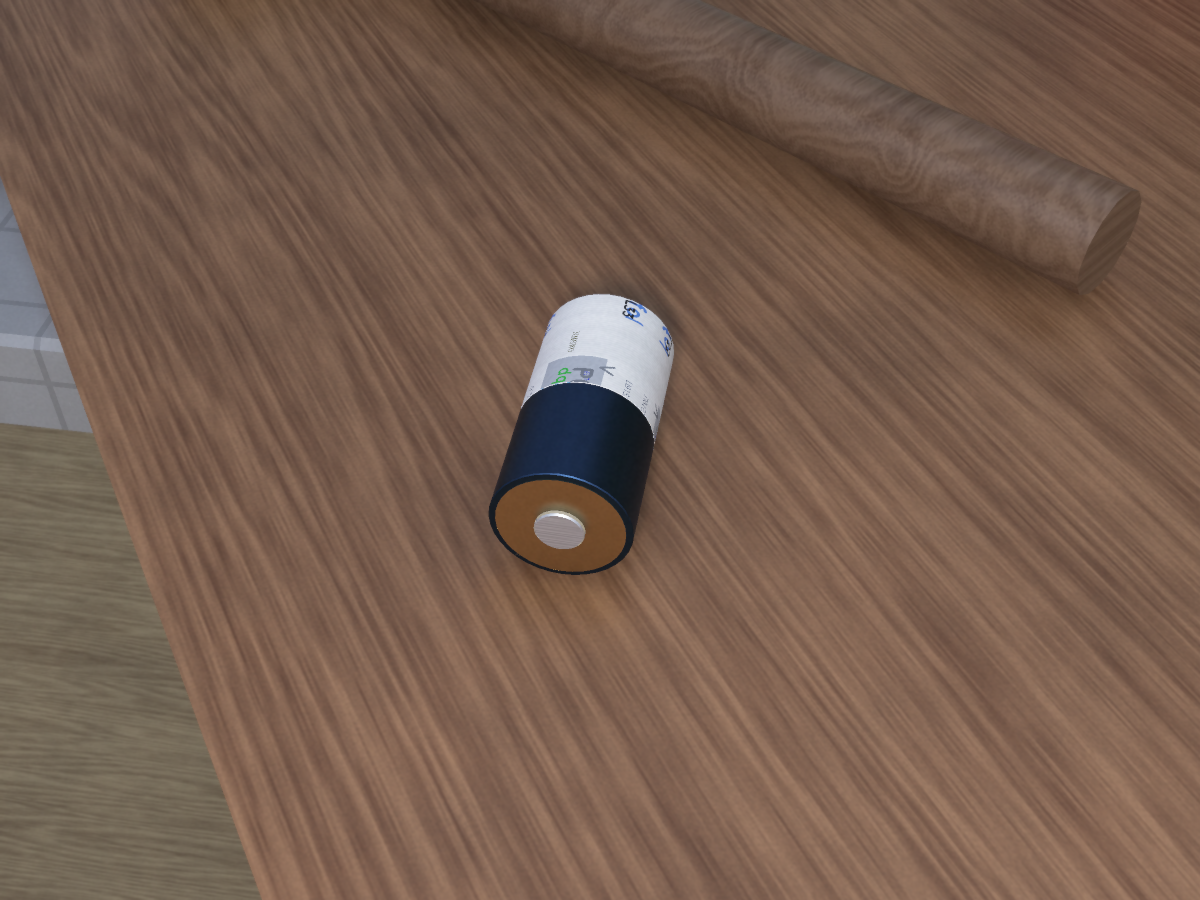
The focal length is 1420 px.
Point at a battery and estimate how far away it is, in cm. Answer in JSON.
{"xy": [584, 437], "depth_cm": 24.6}
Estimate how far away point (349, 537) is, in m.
0.264
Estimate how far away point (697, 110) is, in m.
0.371
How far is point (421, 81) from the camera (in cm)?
38.1
